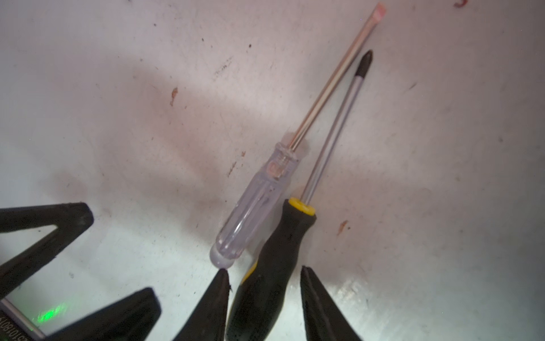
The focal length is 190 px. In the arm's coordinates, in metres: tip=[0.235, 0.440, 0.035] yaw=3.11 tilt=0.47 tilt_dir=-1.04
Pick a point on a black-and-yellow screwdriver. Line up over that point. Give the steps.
Black-and-yellow screwdriver: at (258, 302)
Where the gripper would land: (259, 277)
Gap right in the image ≈ 0.000 m
Gap up in the image ≈ -0.011 m
Image right, in the arm's axes = (cos(yaw), sin(yaw)) = (cos(3.11), sin(3.11)) = (-1.000, 0.032)
Image up, in the arm's axes = (-sin(yaw), cos(yaw)) = (-0.032, -1.000)
Move = gap right × image right + gap up × image up = 0.000 × (-1.000, 0.032) + (-0.011) × (-0.032, -1.000) = (0.000, 0.011) m
New position = tip + move = (0.235, 0.440) + (0.000, 0.011) = (0.235, 0.451) m
Length of the move = √(0.000² + 0.011²) = 0.011 m
Lined up before moving (within 0.02 m)? 0.011 < 0.02, so yes
